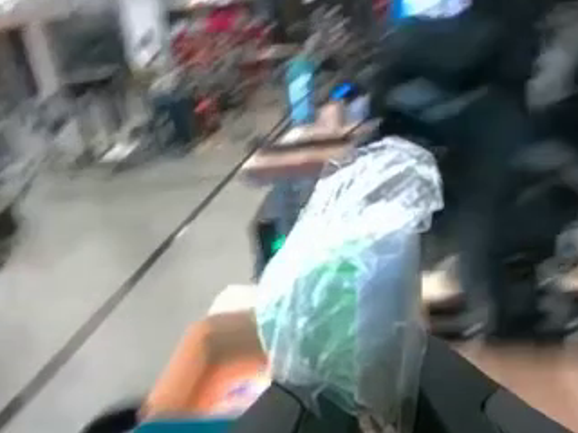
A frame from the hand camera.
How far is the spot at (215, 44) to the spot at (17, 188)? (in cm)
226 centimetres
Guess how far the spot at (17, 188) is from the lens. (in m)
5.50 metres
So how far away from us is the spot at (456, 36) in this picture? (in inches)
9 inches
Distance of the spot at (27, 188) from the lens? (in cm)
556 centimetres
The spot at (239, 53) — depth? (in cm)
553 centimetres
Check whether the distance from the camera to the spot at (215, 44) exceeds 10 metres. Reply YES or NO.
NO
